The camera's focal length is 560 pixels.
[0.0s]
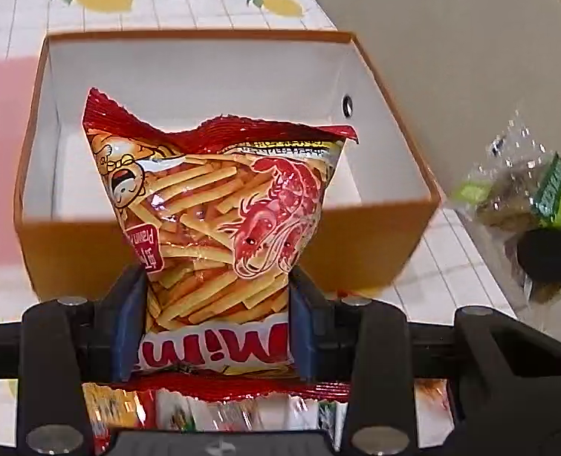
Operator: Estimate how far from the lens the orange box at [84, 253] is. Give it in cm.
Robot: 35.1
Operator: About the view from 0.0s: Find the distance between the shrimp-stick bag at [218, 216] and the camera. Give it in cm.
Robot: 13.8
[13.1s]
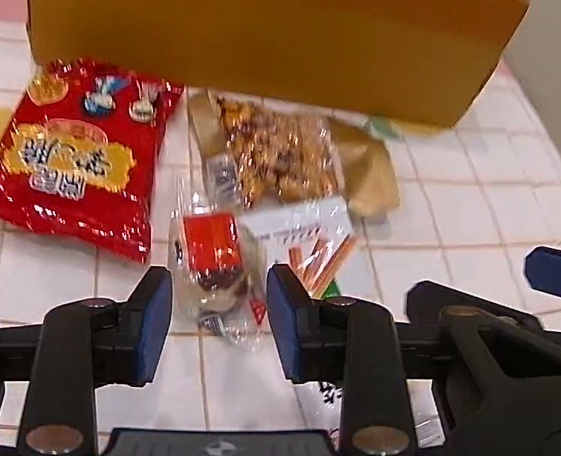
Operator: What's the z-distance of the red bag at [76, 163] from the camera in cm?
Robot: 25.4
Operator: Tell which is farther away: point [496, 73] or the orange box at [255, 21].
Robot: point [496, 73]
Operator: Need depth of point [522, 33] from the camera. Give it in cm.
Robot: 52.4
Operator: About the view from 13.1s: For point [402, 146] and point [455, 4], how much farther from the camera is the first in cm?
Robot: 6.9
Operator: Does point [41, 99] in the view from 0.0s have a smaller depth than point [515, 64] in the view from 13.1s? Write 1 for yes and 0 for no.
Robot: 1
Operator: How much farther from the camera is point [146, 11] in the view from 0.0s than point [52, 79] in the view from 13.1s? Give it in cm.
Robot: 40.1
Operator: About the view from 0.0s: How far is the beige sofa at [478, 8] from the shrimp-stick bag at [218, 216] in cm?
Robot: 84.4
